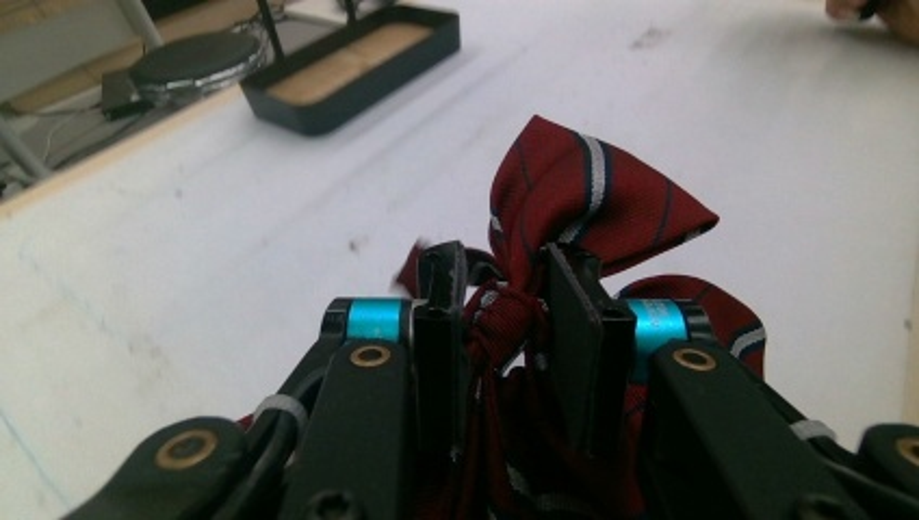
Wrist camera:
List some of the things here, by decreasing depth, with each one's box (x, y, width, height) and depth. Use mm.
gray chair: [0, 0, 163, 180]; 1430 mm
round black stool: [130, 32, 137, 72]; 1065 mm
black tray: [241, 6, 218, 128]; 362 mm

